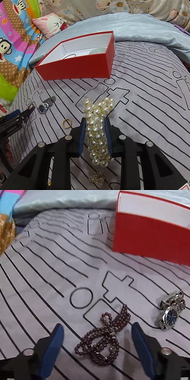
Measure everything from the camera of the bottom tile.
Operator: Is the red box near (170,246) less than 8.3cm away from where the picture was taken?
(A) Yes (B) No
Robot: (B)
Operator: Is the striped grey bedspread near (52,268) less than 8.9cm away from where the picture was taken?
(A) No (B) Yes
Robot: (A)
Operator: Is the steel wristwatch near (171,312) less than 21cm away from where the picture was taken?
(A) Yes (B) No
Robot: (A)
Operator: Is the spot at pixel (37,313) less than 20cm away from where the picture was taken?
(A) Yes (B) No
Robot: (A)
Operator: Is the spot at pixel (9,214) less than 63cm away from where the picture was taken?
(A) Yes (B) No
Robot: (A)
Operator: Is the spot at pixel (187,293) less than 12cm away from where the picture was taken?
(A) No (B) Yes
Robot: (A)
